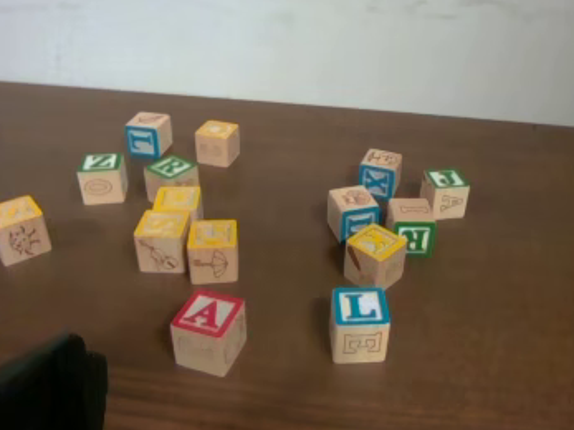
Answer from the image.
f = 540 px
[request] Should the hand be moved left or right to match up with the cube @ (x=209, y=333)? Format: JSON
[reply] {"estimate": "left"}
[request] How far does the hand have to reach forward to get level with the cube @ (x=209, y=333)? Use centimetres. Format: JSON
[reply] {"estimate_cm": 14.5}
